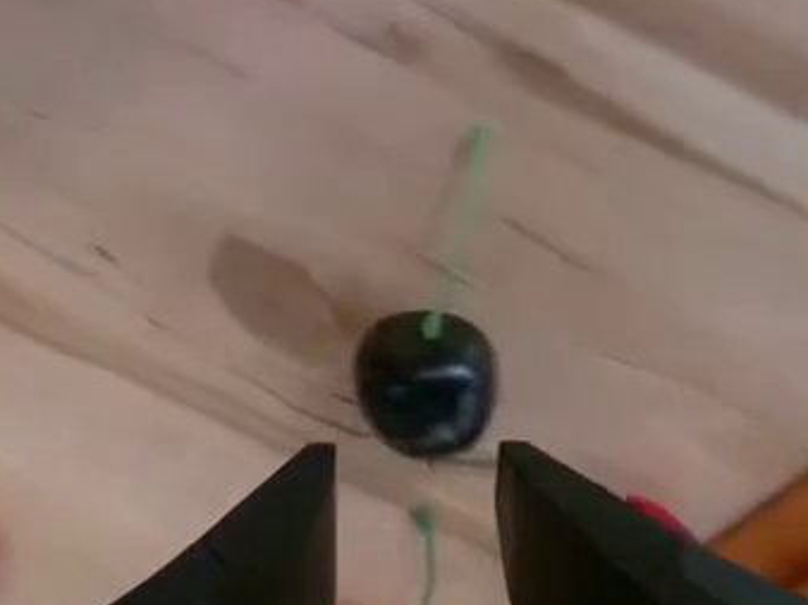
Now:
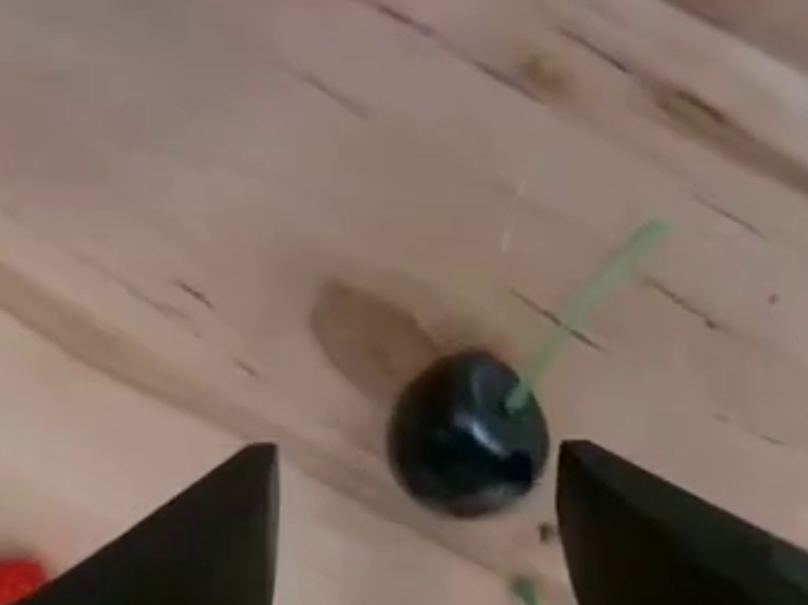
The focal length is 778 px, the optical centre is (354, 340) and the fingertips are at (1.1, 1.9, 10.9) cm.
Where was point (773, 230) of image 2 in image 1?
[612, 172]
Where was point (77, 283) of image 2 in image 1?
out of view
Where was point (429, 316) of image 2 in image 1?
[321, 268]
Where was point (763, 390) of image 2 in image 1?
[614, 317]
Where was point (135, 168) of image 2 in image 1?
[41, 138]
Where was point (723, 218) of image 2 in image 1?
[568, 163]
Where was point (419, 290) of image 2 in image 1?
[310, 243]
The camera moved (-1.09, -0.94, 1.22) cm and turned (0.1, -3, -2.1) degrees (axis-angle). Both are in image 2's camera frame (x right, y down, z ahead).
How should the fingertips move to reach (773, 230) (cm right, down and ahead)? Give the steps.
In image 1: (612, 172)
Lens distortion: small
Without the rotation = (612, 172) rotated by (-0.1, 3, 2.1) degrees = (664, 181)
Disparity in x = 664 - 773 = -109 px
Pixels from centre = 664 - 354 = 310 px
Depth = (focal length · move right - pixels from centre · move ahead) / disparity = (778 · (-1.09) - 310 · 1.22) / (-109) = (-848.02 - 378.2) / (-109) = -1226.22 / (-109) = 11.2 cm
Right of the camera = (x - centre x) · depth / focal length = (773 - 354) · 11.2 / 778 = 6.0 cm
Down from the camera = (y - centre y) · depth / focal length = (230 - 340) · 11.2 / 778 = -1.6 cm
From the fingertips = (right, down, depth) - fingertips = (6.0, -1.6, 11.2) - (1.1, 1.9, 10.9) = (4.9, -3.5, 0.3) cm
If I closed now, would that point be between the fingertips? no
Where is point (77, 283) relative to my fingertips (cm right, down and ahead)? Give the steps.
In image 1: out of view, so can't triangulate
Depth by eye ≈ 14.1 cm
Right of the camera = (x - centre x) · depth / focal length = (77 - 354) · 14.1 / 778 = -5.0 cm
Down from the camera = (y - centre y) · depth / focal length = (283 - 340) · 14.1 / 778 = -1.0 cm
From the fingertips = (right, down, depth) - fingertips = (-5.0, -1.0, 14.1) - (1.1, 1.9, 10.9) = (-6.1, -2.9, 3.2) cm
If I closed now, would that point be between the fingertips? no
